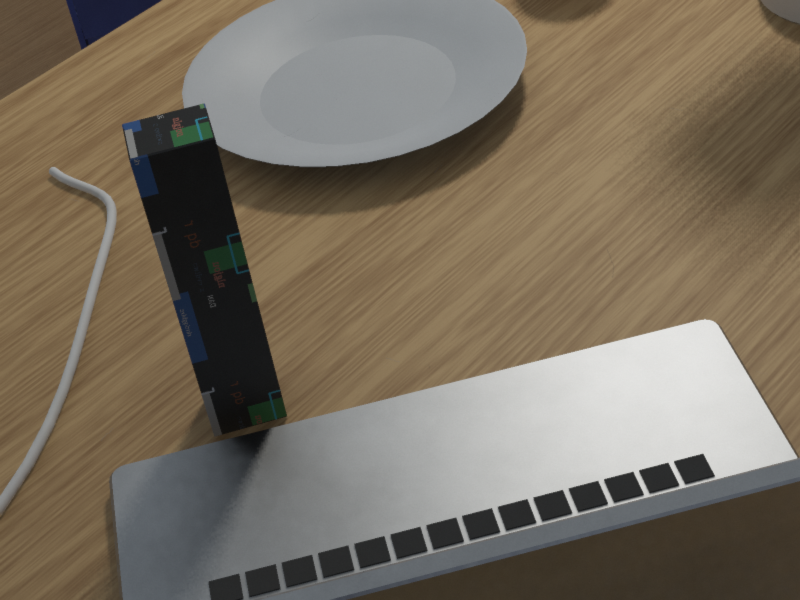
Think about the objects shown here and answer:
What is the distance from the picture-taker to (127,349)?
0.914 metres

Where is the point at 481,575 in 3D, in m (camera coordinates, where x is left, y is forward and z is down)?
(-0.026, 0.481, 0.089)

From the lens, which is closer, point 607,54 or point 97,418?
point 97,418

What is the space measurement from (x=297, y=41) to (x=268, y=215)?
8.35 inches

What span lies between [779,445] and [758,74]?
37.1 centimetres

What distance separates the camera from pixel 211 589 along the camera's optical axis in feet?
2.444

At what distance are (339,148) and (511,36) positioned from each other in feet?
0.531

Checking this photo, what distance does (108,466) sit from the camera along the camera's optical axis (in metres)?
0.839

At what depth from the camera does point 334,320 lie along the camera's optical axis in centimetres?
90.9

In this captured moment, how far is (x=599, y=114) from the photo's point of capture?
1.038 m

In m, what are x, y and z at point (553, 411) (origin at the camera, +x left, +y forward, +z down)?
(-0.084, 0.808, 0.061)

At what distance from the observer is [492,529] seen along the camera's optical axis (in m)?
0.750

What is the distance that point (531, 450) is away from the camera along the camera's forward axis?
2.588ft

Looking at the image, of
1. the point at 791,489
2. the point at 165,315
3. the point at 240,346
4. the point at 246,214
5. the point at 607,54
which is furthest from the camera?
the point at 607,54

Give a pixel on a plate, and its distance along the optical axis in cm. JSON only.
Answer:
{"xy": [354, 77], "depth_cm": 111.1}

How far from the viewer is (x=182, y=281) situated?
772 millimetres

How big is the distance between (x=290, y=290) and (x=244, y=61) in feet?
0.885

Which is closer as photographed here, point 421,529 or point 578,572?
point 578,572
